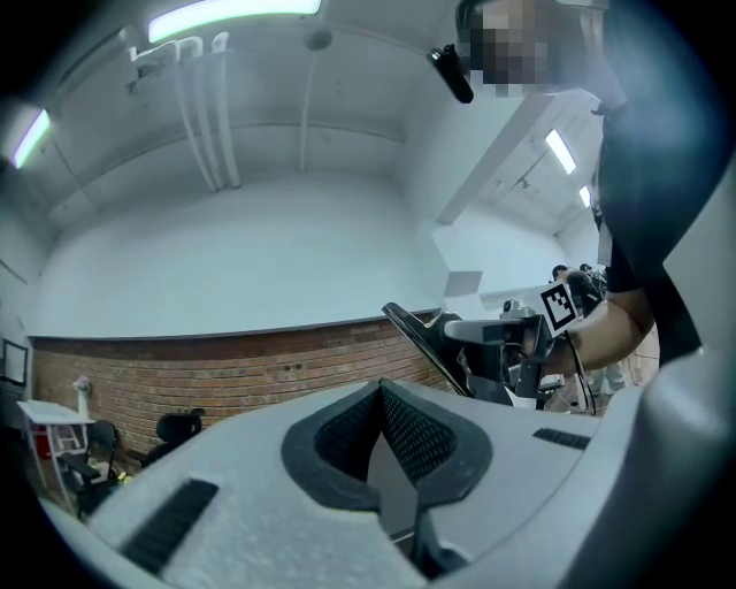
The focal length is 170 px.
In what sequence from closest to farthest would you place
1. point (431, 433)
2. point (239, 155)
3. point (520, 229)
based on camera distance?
point (431, 433), point (239, 155), point (520, 229)

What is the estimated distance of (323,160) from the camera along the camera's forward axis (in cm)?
149.8

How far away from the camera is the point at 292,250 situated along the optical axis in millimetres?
1087

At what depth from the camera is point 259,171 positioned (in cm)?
127.3

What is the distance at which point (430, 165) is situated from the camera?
4.100 ft

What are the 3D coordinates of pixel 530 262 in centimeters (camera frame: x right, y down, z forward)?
(212.8, -41.6, 183.6)

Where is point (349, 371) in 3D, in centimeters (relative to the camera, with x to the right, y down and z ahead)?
(-14.4, 48.7, 103.4)

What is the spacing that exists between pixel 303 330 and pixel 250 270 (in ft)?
1.668

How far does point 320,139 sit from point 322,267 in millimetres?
1305

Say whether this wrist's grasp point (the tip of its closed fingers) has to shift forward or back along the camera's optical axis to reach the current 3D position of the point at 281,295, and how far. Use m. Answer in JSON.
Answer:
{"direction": "forward", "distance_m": 0.852}

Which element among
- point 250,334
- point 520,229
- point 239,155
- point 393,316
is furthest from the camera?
point 520,229

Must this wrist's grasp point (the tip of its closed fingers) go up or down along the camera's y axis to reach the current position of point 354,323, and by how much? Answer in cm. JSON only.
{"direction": "down", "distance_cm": 15.0}

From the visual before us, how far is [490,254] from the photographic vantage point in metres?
1.558

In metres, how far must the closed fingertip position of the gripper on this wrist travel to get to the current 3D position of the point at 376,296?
1.020

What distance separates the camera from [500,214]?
6.739 ft

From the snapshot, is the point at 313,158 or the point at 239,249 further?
the point at 313,158

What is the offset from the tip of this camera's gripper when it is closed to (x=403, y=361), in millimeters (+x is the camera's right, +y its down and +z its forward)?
(207, 419, 1037)

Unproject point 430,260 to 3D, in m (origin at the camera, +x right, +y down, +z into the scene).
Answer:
(0.444, -0.252, 1.264)

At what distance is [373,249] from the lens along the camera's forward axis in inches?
49.80

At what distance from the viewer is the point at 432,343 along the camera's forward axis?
212 mm

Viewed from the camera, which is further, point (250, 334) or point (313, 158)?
point (313, 158)

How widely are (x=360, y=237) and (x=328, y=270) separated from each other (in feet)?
1.253

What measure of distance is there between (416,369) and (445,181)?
143.8 centimetres

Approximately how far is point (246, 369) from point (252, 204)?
47.93 inches

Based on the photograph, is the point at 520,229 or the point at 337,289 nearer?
the point at 337,289

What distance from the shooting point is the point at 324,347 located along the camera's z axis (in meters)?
1.048

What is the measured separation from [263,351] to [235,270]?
537mm
